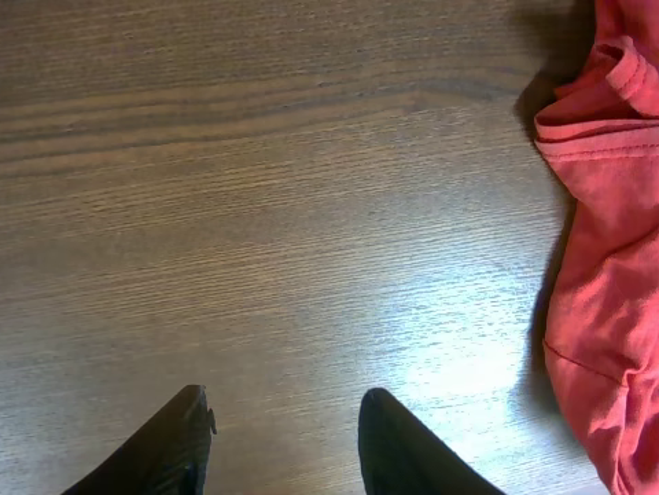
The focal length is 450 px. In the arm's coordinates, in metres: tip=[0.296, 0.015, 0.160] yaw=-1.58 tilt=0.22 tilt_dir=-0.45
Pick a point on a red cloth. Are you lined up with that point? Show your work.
Red cloth: pixel (633, 124)
Spot straight below the gripper: (256, 240)
Gap right in the image ≈ 0.184 m
Gap up in the image ≈ 0.067 m
Image right, in the arm's axes = (cos(yaw), sin(yaw)) = (cos(-1.58), sin(-1.58)) = (-0.009, -1.000)
Image up, in the arm's axes = (-sin(yaw), cos(yaw)) = (1.000, -0.009)
Move = gap right × image right + gap up × image up = 0.184 × (-0.009, -1.000) + 0.067 × (1.000, -0.009) = (0.065, -0.185) m
New position = tip + move = (0.296, 0.015) + (0.065, -0.185) = (0.361, -0.170) m
Distance to move = √(0.065² + (-0.185)²) = 0.196 m
Lined up (within 0.02 m)? 0.196 ≥ 0.02, so no
